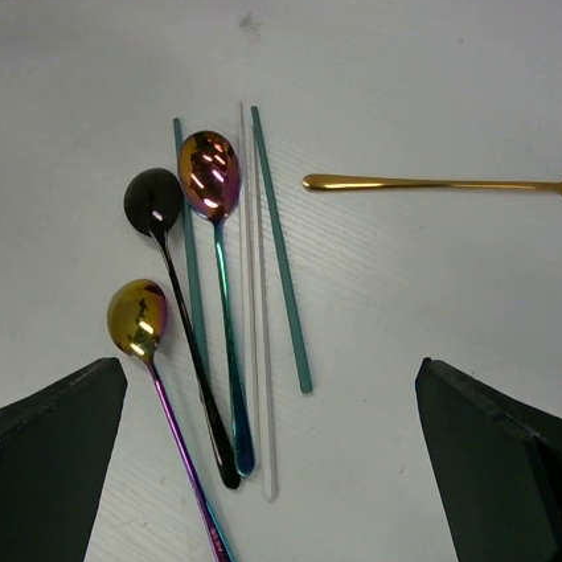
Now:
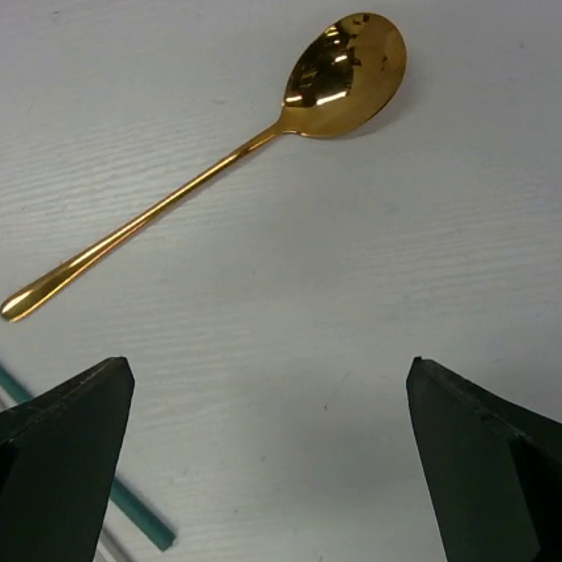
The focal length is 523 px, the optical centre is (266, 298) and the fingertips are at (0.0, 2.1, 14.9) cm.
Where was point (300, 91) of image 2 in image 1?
out of view
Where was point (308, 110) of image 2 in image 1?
out of view
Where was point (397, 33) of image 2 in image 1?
out of view
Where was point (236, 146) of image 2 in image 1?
[520, 181]
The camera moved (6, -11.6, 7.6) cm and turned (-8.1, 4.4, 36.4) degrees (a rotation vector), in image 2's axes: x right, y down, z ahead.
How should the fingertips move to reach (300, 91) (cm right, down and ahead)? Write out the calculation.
Same point in image 1: out of view, so can't triangulate
Depth by eye ≈ 20.5 cm
Right of the camera = (x − centre x) × depth ÷ focal length = (300 − 266) × 20.5 ÷ 523 = 1.3 cm
Down from the camera = (y − centre y) × depth ÷ focal length = (91 − 298) × 20.5 ÷ 523 = -8.1 cm
Offset = (right, down, depth) − fingertips = (1.3, -8.1, 20.5) − (0.0, 2.1, 14.9) = (1.3, -10.2, 5.6) cm
Is that point where the fingertips would close? no
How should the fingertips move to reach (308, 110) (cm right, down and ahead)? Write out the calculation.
Same point in image 1: out of view, so can't triangulate
Depth by eye ≈ 20.7 cm
Right of the camera = (x − centre x) × depth ÷ focal length = (308 − 266) × 20.7 ÷ 523 = 1.7 cm
Down from the camera = (y − centre y) × depth ÷ focal length = (110 − 298) × 20.7 ÷ 523 = -7.4 cm
Offset = (right, down, depth) − fingertips = (1.7, -7.4, 20.7) − (0.0, 2.1, 14.9) = (1.7, -9.5, 5.8) cm
Is that point where the fingertips would close? no
